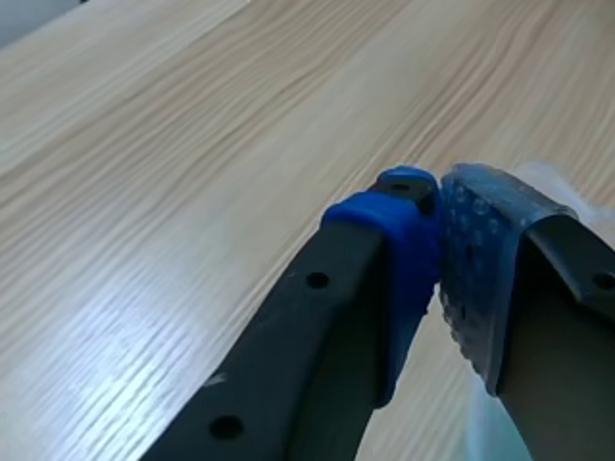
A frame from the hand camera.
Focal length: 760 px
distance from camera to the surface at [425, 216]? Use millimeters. Its depth is about 107 mm.
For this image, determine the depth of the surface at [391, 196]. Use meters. Estimated at 0.107 m.
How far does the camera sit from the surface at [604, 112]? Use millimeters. 413 mm or so.
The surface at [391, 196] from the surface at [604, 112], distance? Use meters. 0.350 m
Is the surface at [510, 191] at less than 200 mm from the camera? Yes.
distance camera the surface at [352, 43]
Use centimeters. Somewhere near 44.3 cm.
